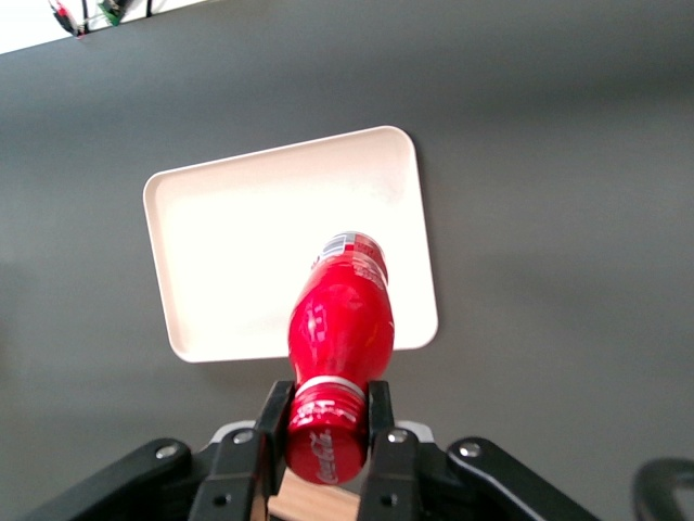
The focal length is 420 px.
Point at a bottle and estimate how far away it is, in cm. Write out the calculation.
Pixel: (341, 322)
Opposite edges: (290, 357), (389, 359)
Apparent span = √((389 - 290)² + (359 - 357)²) = 99 px
Physical span ≈ 4.0 cm
Depth = focal length × physical span / apparent span = 420 × 4.0 / 99 = 17.0 cm
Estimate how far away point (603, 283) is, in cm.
44.1
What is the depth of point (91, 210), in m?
0.582
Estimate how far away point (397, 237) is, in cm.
48.5
